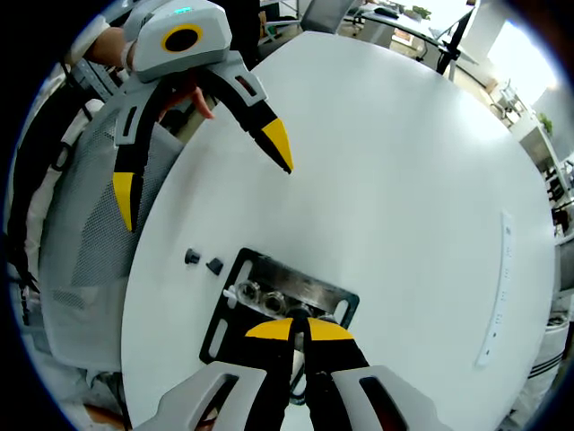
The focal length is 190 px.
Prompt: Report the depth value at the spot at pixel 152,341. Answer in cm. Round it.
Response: About 18 centimetres from the camera.

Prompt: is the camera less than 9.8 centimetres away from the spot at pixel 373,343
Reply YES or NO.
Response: NO.

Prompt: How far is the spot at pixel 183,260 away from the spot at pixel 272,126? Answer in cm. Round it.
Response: It's about 18 centimetres.

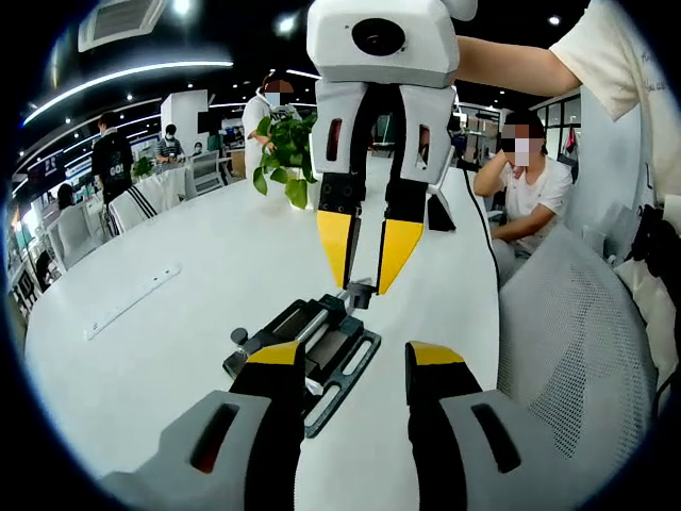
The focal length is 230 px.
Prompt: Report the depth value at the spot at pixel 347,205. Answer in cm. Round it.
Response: About 12 centimetres from the camera.

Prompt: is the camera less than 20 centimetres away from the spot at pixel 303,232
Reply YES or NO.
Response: NO.

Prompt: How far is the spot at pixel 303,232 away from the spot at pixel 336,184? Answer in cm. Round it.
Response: It's about 42 centimetres.

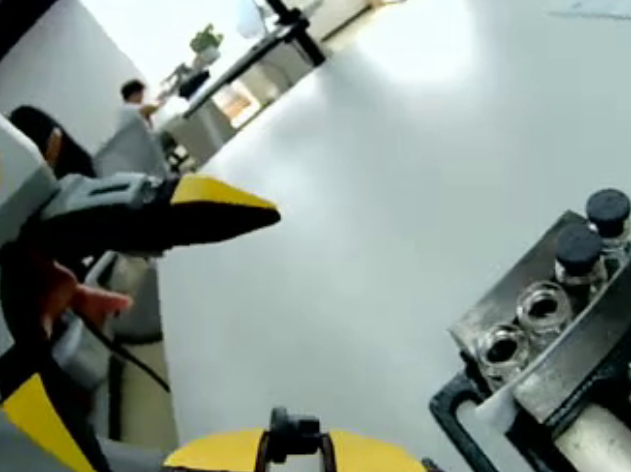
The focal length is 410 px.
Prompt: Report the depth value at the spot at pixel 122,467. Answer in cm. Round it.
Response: About 24 centimetres from the camera.

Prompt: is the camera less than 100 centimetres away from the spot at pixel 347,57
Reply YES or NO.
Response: YES.

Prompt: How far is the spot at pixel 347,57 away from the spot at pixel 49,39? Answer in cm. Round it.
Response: It's about 419 centimetres.

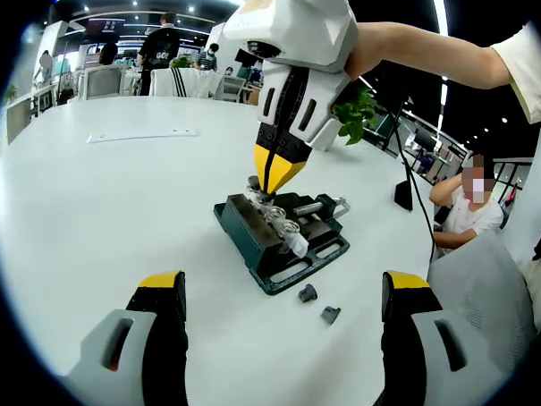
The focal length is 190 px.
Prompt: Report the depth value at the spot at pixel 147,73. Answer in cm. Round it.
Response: About 143 centimetres from the camera.

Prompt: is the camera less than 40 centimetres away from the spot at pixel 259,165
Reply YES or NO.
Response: YES.

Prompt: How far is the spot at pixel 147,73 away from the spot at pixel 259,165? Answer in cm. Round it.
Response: It's about 236 centimetres.

